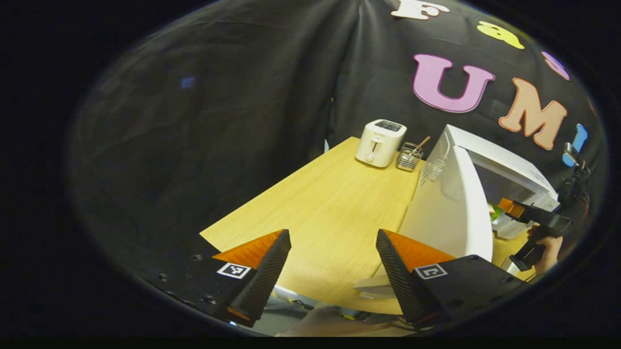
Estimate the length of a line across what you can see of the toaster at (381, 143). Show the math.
True size: about 12.9 cm
Opposite edges: (361, 134), (396, 150)
Size in the image = sqrt((396 - 361)^2 + (150 - 134)^2) = 38 px
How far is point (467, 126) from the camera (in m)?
0.56
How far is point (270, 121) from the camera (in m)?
0.55
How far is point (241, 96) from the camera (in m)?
0.42
